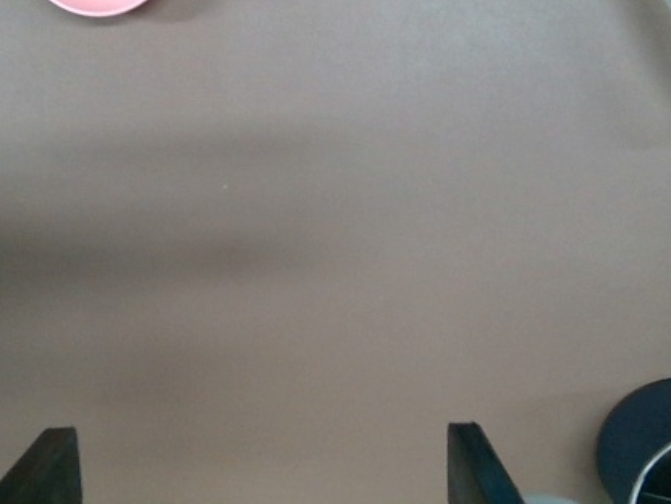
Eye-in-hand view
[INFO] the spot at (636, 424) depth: 58.6 cm
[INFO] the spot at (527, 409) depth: 62.5 cm
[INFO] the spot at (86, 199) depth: 57.1 cm
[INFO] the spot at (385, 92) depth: 53.8 cm
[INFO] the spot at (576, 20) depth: 51.8 cm
